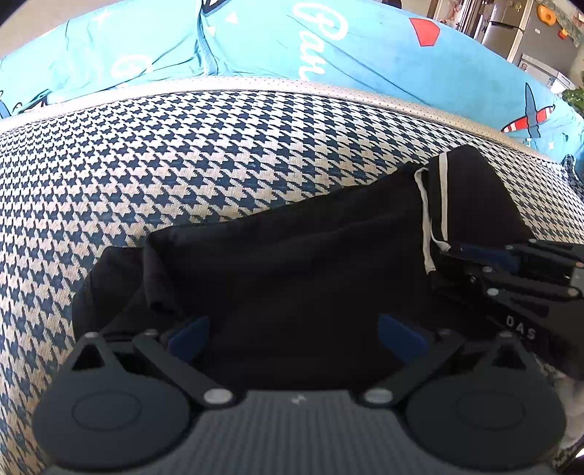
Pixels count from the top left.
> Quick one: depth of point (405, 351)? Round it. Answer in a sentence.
The estimated depth of point (405, 351) from the camera is 10 cm.
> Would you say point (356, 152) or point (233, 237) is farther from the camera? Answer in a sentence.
Checking point (356, 152) against point (233, 237), the farther from the camera turns out to be point (356, 152).
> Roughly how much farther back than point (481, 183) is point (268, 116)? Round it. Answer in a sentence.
Depth-wise, point (268, 116) exceeds point (481, 183) by 9 cm.
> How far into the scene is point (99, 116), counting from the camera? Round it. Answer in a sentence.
In this image, the depth of point (99, 116) is roughly 27 cm.
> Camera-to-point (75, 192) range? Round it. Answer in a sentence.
Point (75, 192) appears at a camera distance of 20 cm.
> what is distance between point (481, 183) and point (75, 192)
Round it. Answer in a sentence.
The straight-line distance between point (481, 183) and point (75, 192) is 38 cm.
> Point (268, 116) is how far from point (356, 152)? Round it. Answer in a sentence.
The actual distance between point (356, 152) and point (268, 116) is close to 11 cm.
